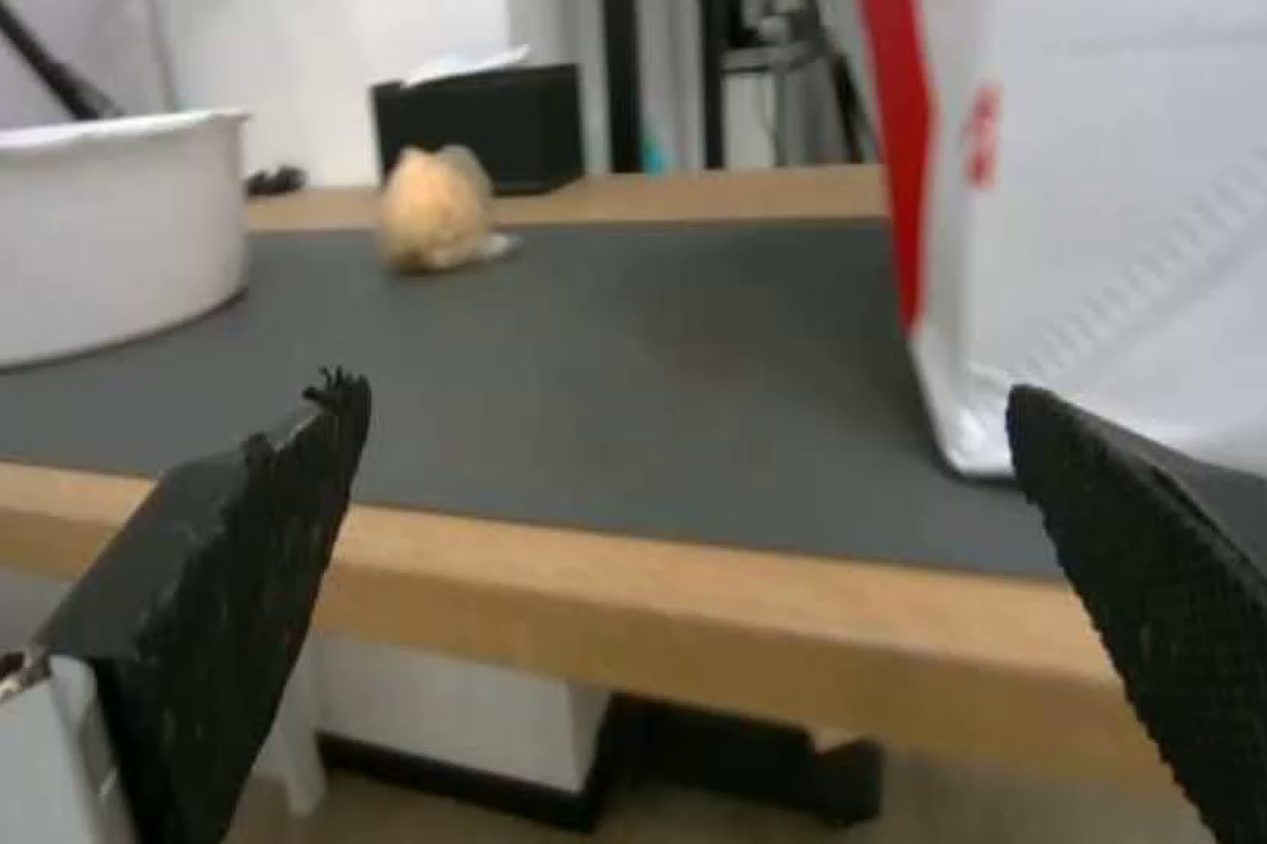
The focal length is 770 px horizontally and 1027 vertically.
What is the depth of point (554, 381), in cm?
33.2
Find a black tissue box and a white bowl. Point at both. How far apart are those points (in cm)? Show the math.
Black tissue box: at (513, 117), depth ~ 76.5 cm
White bowl: at (36, 243), depth ~ 40.0 cm
Gap across the image ~ 25.0 cm
Depth gap = 76.5 - 40.0 = 36.5 cm
Straight-line distance = sqrt(gap across the image**2 + depth gap**2) = sqrt(25.0**2 + 36.5**2) = 44.2 cm
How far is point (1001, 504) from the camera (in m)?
0.213
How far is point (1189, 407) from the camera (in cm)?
19.2
